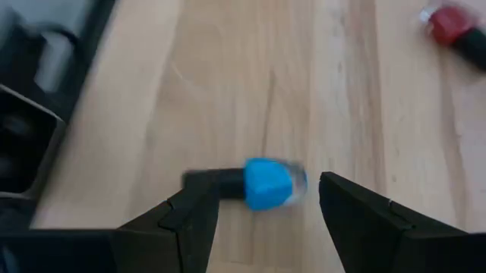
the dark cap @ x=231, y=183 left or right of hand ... left
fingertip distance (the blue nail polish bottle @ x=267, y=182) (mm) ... 6
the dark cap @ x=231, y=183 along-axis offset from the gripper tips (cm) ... 0.6
